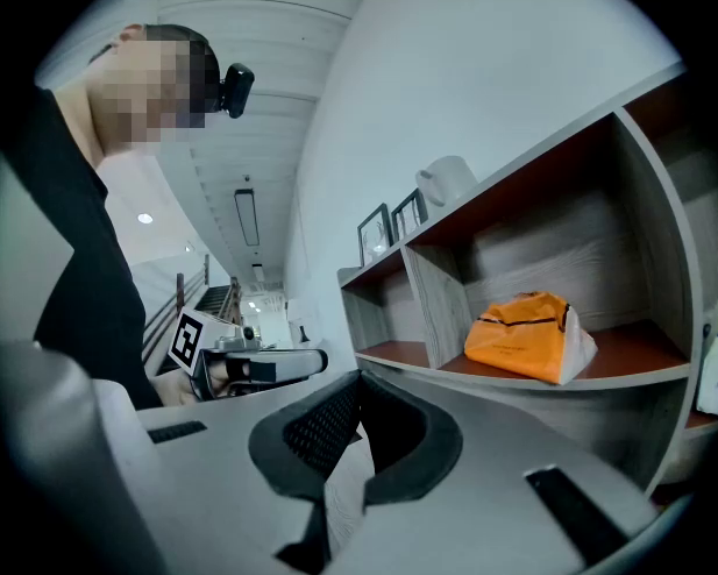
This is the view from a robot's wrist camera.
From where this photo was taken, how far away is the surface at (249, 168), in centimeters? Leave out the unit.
151.6
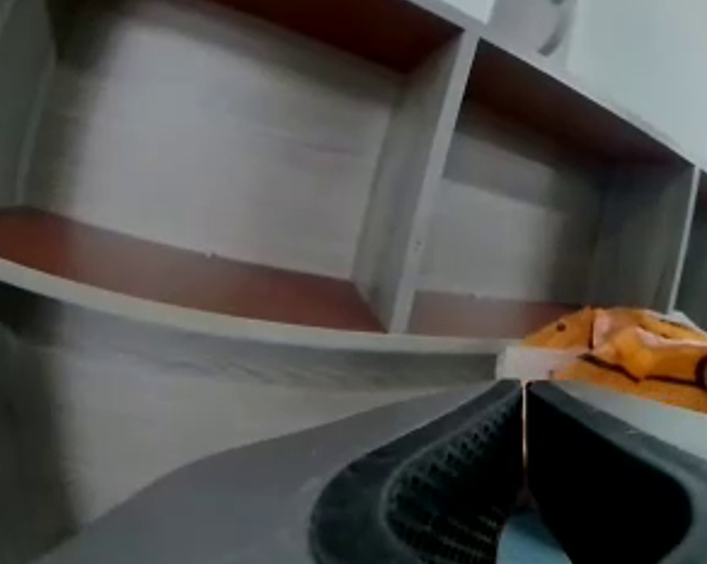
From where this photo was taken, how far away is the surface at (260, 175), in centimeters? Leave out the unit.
32.5
